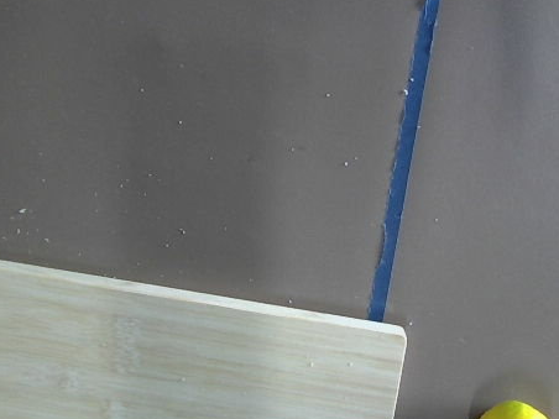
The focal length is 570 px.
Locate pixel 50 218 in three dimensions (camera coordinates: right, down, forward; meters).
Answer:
(-0.145, 0.005, 0.378)

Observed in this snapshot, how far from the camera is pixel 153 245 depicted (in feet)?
1.225

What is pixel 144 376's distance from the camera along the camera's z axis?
0.372m

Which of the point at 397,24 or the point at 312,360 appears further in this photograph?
the point at 312,360

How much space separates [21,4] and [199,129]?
0.131 meters

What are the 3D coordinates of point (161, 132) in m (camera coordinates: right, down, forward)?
(-0.073, -0.048, 0.361)

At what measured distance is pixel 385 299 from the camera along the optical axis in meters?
0.362

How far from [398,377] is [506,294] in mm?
86

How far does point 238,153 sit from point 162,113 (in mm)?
53

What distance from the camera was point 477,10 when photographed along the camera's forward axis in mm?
325

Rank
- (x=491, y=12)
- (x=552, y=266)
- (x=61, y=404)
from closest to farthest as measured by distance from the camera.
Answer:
1. (x=491, y=12)
2. (x=552, y=266)
3. (x=61, y=404)

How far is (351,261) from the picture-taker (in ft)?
1.183

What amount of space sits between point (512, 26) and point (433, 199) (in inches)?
4.45

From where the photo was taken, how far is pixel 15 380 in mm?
382

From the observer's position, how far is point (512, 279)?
1.152 feet

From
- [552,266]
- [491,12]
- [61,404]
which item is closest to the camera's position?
[491,12]

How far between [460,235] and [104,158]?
0.748ft

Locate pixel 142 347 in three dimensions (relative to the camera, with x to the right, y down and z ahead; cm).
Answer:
(-8.5, 8.6, 36.9)

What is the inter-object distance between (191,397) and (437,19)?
0.278m

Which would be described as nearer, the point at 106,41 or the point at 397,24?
the point at 397,24

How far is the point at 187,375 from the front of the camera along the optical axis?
369 mm

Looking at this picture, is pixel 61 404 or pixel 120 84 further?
pixel 61 404

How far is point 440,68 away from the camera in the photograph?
334 mm
